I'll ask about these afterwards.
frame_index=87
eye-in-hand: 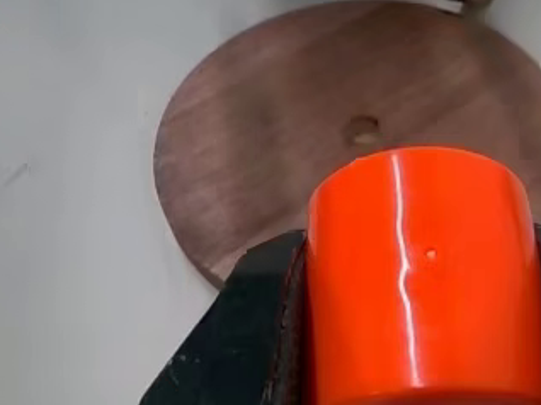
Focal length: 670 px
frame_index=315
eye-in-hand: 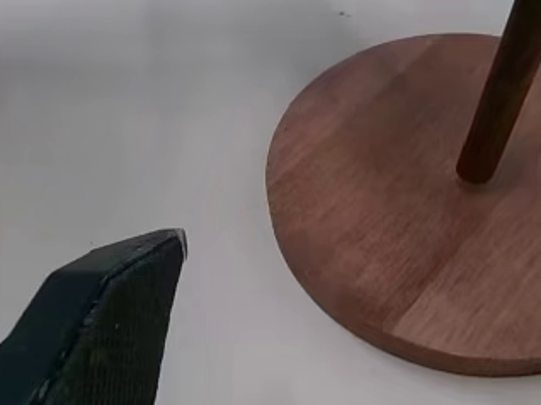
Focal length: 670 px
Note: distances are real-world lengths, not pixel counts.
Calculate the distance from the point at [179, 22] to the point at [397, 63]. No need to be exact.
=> 100 mm
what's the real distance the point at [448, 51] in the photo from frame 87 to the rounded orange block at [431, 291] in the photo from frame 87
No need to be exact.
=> 177 mm
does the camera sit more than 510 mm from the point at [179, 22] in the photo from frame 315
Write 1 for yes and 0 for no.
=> 0
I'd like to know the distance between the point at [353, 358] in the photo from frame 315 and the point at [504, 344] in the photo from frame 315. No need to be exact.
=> 42 mm
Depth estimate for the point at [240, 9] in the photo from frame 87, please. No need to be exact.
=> 282 mm
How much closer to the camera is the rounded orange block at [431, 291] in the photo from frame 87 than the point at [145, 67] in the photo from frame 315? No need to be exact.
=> 199 mm
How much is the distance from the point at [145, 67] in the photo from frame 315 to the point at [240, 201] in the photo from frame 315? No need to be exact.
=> 82 mm
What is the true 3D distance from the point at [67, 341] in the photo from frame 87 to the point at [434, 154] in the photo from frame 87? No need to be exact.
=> 148 mm
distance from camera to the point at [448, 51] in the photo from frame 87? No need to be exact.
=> 234 mm
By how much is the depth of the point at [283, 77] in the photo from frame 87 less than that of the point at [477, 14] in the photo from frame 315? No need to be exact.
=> 41 mm
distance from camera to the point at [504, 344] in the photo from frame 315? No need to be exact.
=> 173 mm
